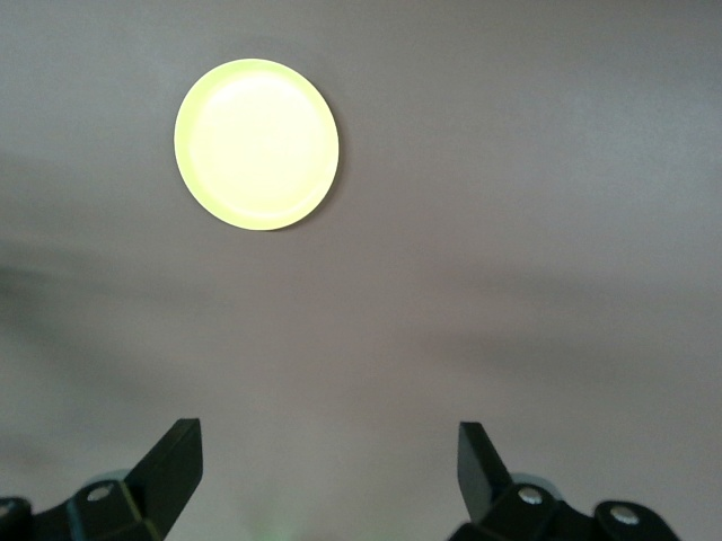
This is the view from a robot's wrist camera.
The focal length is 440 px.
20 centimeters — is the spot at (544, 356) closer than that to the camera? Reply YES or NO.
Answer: NO
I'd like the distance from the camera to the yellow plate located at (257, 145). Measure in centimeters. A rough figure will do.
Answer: 50 centimeters
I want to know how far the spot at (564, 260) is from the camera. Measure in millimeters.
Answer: 527 millimeters
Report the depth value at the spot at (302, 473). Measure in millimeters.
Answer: 609 millimeters
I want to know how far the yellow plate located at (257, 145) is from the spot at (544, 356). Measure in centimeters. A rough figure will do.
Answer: 44 centimeters
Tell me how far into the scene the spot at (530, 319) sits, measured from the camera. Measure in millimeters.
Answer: 546 millimeters
